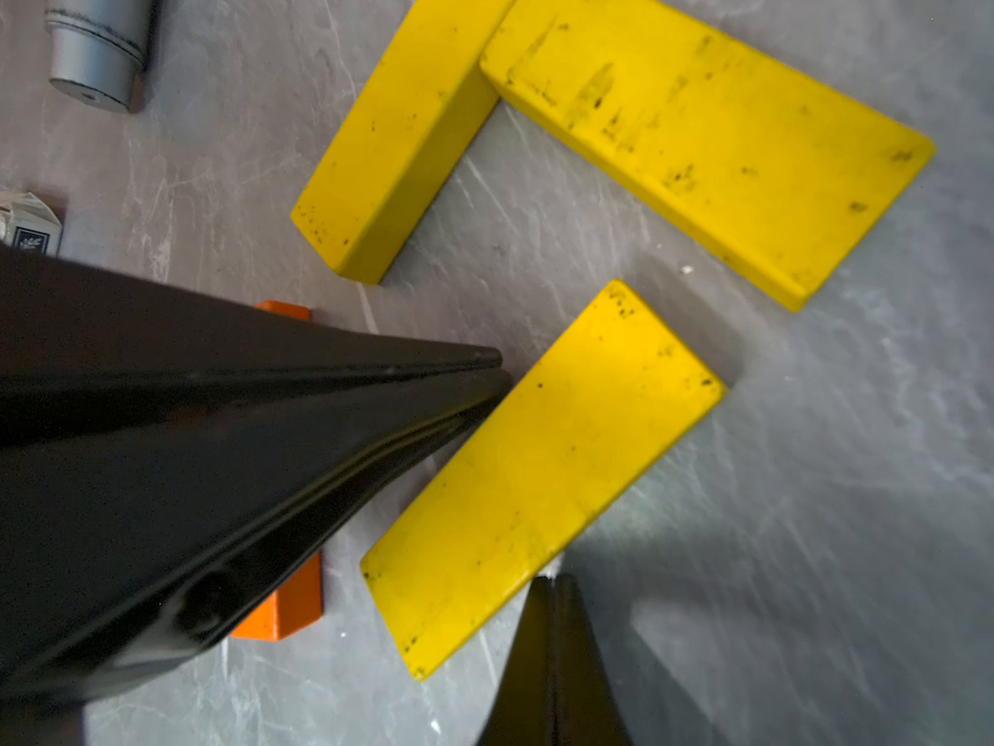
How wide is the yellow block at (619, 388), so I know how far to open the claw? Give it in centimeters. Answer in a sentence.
That'd be about 3 centimetres.

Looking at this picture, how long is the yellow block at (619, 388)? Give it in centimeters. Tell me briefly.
About 9 centimetres.

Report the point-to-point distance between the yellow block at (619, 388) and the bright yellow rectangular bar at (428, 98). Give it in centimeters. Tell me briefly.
Somewhere around 9 centimetres.

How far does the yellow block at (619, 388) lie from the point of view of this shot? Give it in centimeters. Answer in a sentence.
That's 8 centimetres.

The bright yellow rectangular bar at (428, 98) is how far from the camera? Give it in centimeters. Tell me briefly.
About 11 centimetres from the camera.

